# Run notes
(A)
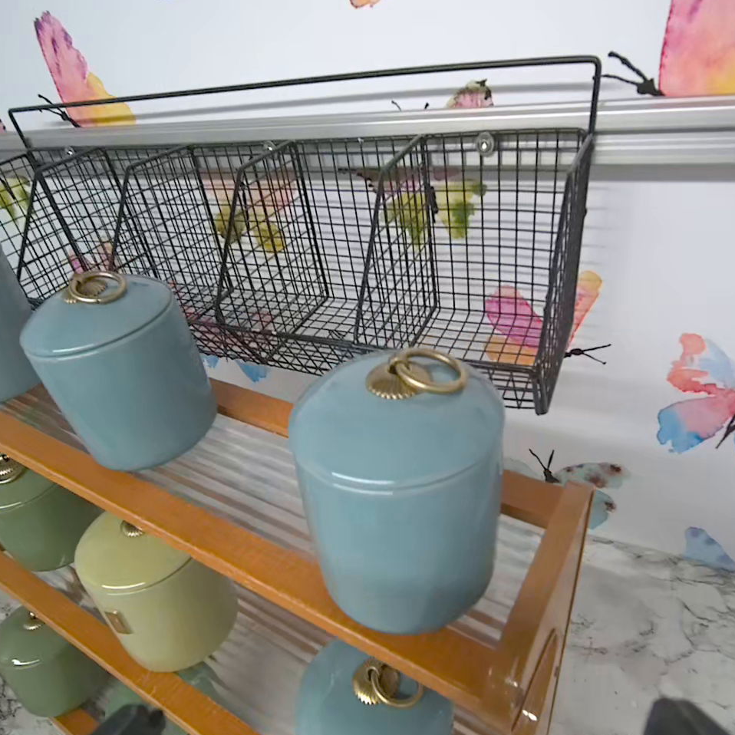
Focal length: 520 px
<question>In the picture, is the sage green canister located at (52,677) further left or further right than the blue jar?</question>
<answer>left</answer>
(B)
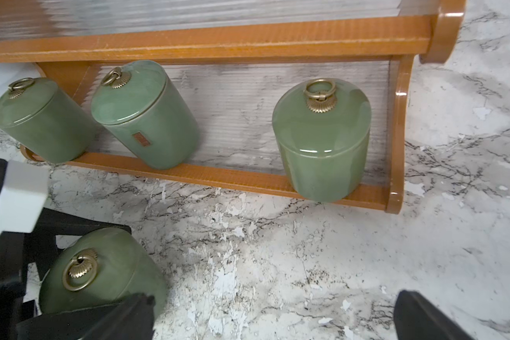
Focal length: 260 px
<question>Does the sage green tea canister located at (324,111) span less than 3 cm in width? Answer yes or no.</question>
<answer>no</answer>
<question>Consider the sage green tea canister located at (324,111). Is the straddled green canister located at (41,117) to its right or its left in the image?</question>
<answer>left</answer>
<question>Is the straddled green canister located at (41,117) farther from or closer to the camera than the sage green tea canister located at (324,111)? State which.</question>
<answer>farther</answer>
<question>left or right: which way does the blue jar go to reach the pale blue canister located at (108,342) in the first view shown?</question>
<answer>left</answer>
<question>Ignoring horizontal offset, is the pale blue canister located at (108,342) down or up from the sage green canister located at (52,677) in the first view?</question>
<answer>up</answer>
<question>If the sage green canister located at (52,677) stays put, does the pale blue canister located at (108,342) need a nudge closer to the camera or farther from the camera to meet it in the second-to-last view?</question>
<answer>farther</answer>
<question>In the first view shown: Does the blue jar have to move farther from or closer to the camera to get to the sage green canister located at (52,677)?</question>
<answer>farther</answer>
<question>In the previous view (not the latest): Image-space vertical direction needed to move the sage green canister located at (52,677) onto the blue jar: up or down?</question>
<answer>up</answer>
